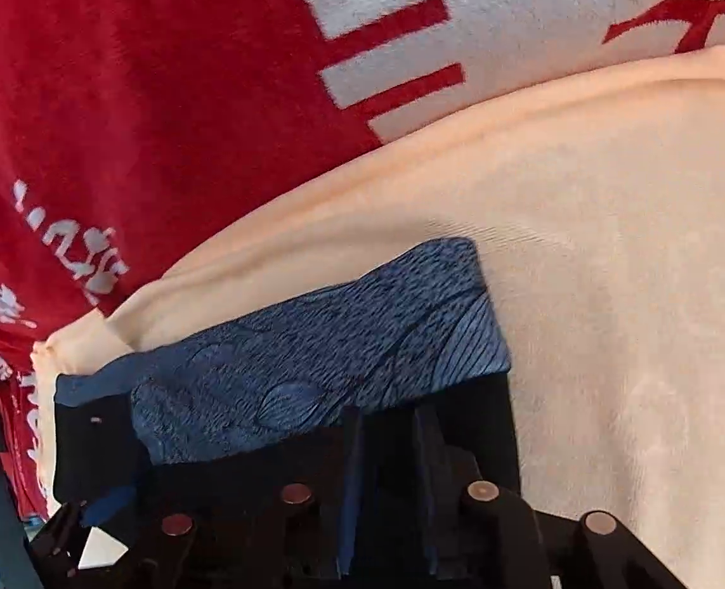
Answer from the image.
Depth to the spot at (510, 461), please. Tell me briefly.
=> Around 4.3 inches.
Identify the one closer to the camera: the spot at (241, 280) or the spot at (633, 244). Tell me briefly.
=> The spot at (633, 244) is nearer the lens.
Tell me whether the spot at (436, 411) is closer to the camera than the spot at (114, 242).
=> Yes.
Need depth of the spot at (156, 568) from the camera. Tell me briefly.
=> 2.1 inches.
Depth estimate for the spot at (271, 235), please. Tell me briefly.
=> Estimated at 8.7 inches.
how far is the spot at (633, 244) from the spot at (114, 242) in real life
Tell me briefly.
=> roughly 11.8 inches
